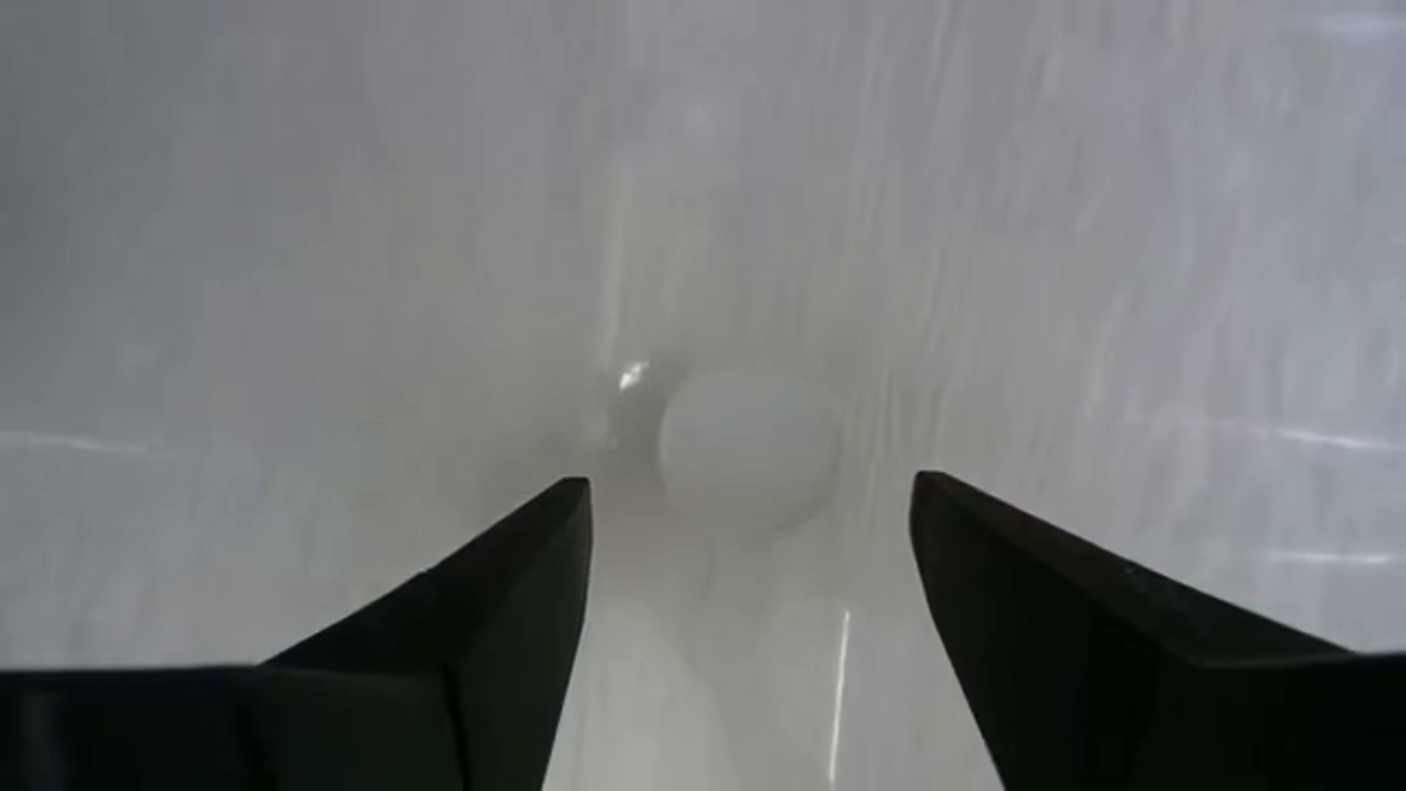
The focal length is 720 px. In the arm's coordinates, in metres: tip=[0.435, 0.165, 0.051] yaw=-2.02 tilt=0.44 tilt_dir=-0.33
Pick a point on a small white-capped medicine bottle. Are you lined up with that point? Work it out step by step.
Small white-capped medicine bottle: at (748, 449)
Spot straight below the gripper: (757, 499)
Offset right in the picture: about -0.001 m
Offset up in the picture: about 0.009 m
Picture right, in the arm's axes = (cos(yaw), sin(yaw)) = (cos(-2.02), sin(-2.02)) = (-0.434, -0.901)
Picture up, in the arm's axes = (-sin(yaw), cos(yaw)) = (0.901, -0.434)
Move = offset right * picture right + offset up * picture up = -0.001 * (-0.434, -0.901) + 0.009 * (0.901, -0.434) = (0.009, -0.003) m
New position = tip + move = (0.435, 0.165) + (0.009, -0.003) = (0.444, 0.162) m
Length of the move = sqrt(0.009^2 + (-0.003)^2) = 0.009 m
Lined up (within 0.02 m)? 0.009 < 0.02, so yes
